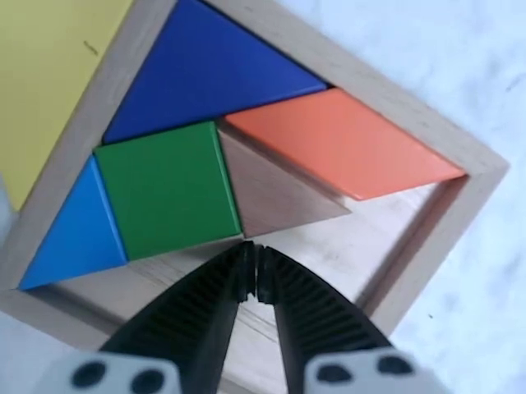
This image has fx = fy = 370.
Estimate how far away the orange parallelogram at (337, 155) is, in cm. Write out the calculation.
Physical size ≈ 2.6 cm
Edges: (321, 181), (367, 108)
Apparent size = sqrt((367 - 321)^2 + (181 - 108)^2) = 86 px
Distance from the camera = focal length * physical size / apparent size = 370 * 2.6 / 86 = 11.2 cm
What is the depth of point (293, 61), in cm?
10.9
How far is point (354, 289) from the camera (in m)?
0.129
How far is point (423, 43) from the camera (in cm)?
11.9
